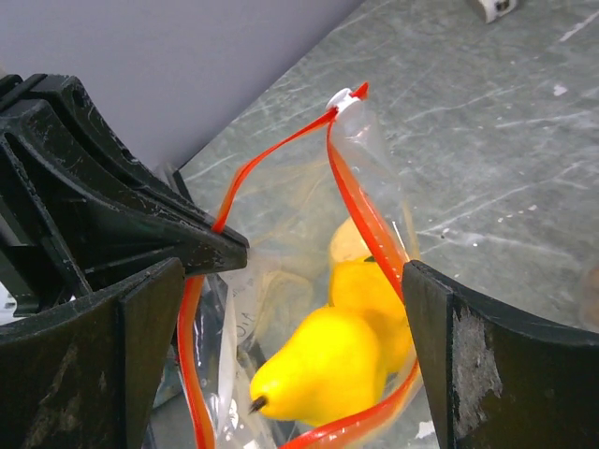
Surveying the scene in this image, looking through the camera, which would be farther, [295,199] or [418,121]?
[295,199]

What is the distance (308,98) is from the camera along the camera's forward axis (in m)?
0.54

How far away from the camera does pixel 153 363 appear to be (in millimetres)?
117

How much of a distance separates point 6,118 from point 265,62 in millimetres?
520

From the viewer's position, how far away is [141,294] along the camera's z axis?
0.357 ft

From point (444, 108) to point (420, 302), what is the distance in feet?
1.23

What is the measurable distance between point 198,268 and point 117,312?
0.340 ft

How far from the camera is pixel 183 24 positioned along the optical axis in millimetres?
500

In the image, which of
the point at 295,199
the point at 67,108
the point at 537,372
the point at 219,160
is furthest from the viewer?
the point at 219,160

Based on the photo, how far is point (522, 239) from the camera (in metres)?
0.35

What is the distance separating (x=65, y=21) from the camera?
438 millimetres

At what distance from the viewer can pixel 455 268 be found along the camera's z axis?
366 mm

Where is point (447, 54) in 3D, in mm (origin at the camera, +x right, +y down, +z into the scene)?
(178, -211, 460)

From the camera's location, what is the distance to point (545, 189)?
35.4cm

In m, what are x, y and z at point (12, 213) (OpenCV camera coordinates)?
(-0.110, -0.003, 0.136)

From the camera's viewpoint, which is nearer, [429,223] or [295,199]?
[429,223]

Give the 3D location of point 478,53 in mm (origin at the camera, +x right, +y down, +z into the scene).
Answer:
(208, -203, 440)

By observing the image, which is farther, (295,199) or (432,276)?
(295,199)

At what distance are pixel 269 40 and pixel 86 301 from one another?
568 mm

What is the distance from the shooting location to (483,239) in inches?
14.32

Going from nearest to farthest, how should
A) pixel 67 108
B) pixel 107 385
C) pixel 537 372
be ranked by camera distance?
1. pixel 537 372
2. pixel 107 385
3. pixel 67 108

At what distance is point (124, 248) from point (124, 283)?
7.8cm

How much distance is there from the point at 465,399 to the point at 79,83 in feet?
0.62
